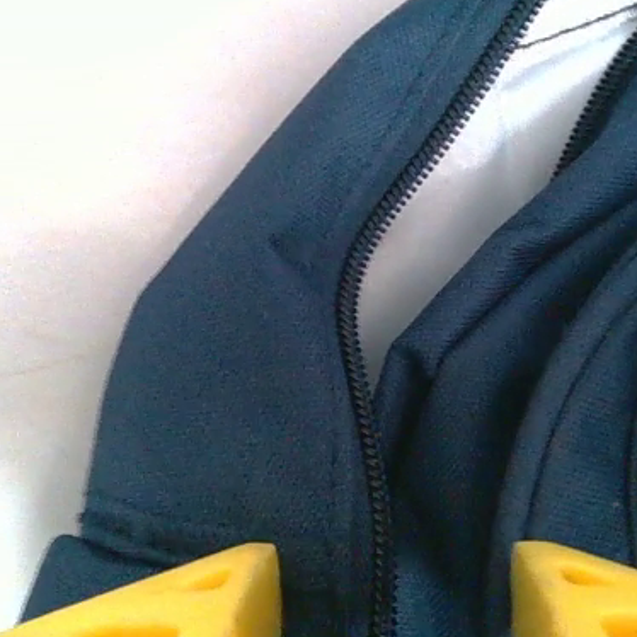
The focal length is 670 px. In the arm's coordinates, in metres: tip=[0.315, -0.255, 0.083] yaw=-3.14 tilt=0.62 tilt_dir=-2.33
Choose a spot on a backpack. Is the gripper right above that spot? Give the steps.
Backpack: pixel (229, 399)
Spot straight below the gripper: (390, 569)
Gap right in the picture ≈ -0.018 m
Gap up in the picture ≈ 0.022 m
Picture right, in the arm's axes = (cos(yaw), sin(yaw)) = (cos(-3.14), sin(-3.14)) = (-1.000, -0.002)
Picture up, in the arm's axes = (-sin(yaw), cos(yaw)) = (0.002, -1.000)
Move = gap right × picture right + gap up × picture up = -0.018 × (-1.000, -0.002) + 0.022 × (0.002, -1.000) = (0.018, -0.022) m
Goal = tip + move = (0.315, -0.255) + (0.018, -0.022) = (0.333, -0.277) m
Length of the move = √(0.018² + (-0.022)²) = 0.028 m
Lined up (within 0.02 m)? 0.028 ≥ 0.02, so no
